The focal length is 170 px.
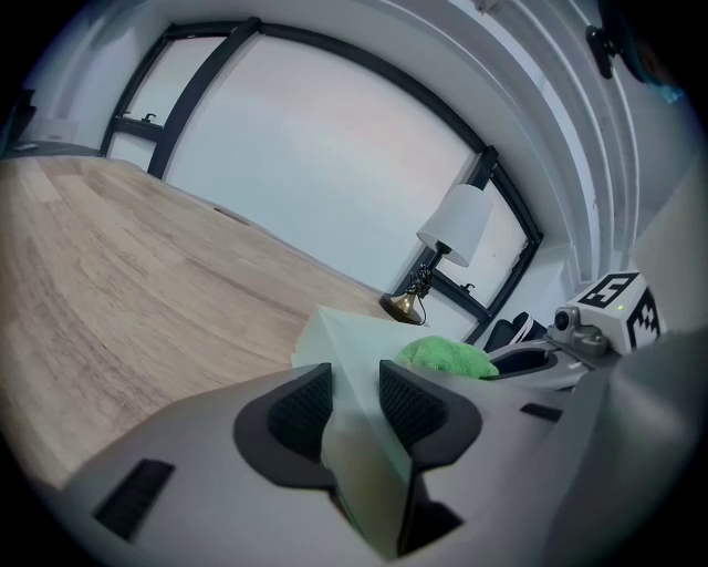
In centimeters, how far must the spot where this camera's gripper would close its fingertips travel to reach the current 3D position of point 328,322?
4.5

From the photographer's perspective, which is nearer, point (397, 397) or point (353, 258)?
point (397, 397)

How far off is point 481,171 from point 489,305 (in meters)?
1.015

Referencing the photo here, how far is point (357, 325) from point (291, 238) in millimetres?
775

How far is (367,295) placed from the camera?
454 mm

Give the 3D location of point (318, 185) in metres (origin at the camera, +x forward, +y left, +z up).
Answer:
(0.727, 0.170, 0.474)

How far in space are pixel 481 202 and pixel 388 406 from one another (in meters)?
0.442

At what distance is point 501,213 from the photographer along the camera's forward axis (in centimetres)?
84.7

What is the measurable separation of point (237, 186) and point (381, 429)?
3.334 feet

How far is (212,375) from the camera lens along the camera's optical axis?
90mm

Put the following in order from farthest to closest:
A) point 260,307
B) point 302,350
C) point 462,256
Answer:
point 462,256 → point 260,307 → point 302,350

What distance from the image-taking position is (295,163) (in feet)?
2.205

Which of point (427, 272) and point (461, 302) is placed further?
point (461, 302)

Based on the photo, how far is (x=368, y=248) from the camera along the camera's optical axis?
0.878m

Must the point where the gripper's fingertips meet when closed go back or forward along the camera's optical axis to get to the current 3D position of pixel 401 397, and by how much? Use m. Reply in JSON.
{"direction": "back", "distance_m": 0.025}

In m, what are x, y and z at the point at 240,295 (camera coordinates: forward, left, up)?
(0.179, 0.136, -0.013)

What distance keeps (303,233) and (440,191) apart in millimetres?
788

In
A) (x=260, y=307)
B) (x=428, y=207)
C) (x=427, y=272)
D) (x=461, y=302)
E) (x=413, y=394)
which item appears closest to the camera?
(x=413, y=394)

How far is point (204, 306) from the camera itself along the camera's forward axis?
0.432ft

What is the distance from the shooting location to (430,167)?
749mm

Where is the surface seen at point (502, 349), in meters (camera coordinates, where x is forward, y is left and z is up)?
(0.135, -0.158, -0.069)

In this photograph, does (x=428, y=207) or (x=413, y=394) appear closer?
(x=413, y=394)

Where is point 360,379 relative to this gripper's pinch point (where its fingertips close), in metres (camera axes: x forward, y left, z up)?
(0.000, 0.003, -0.015)

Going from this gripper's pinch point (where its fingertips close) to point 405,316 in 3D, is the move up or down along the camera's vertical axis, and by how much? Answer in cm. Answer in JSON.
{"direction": "down", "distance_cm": 2.7}

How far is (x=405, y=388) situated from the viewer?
0.275ft

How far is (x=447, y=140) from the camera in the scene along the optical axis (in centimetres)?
69.0

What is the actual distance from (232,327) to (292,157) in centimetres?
84.8
